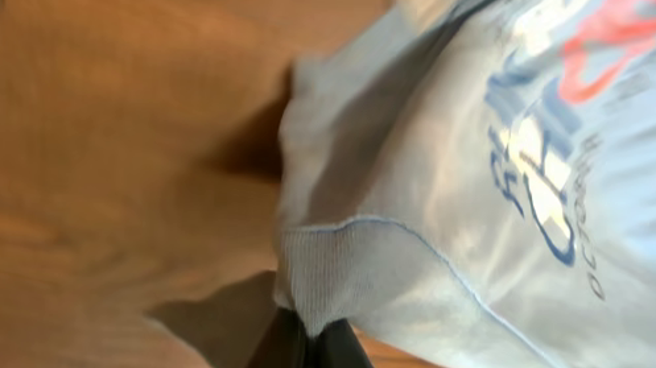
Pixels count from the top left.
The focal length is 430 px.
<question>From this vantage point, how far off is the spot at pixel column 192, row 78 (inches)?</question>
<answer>About 10.9 inches from the camera.</answer>
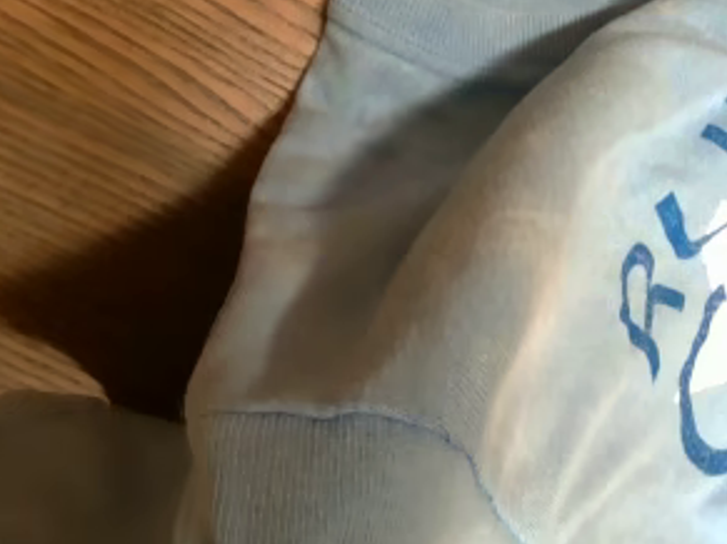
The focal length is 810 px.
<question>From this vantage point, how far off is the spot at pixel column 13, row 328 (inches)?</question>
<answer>About 8.1 inches from the camera.</answer>
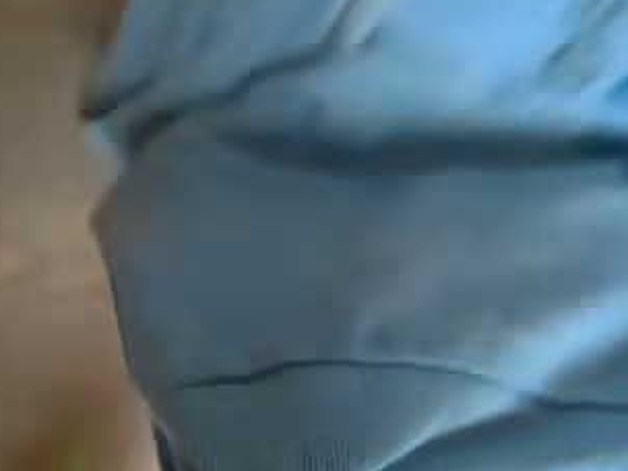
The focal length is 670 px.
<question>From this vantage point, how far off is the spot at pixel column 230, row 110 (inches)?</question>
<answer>About 8.1 inches from the camera.</answer>
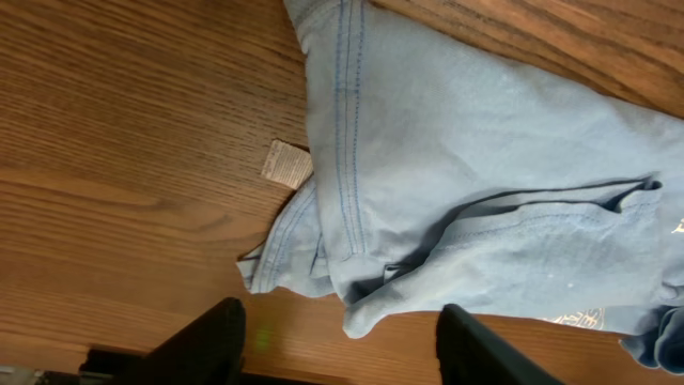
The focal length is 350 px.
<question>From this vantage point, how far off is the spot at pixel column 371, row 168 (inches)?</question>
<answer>About 6.8 inches from the camera.</answer>
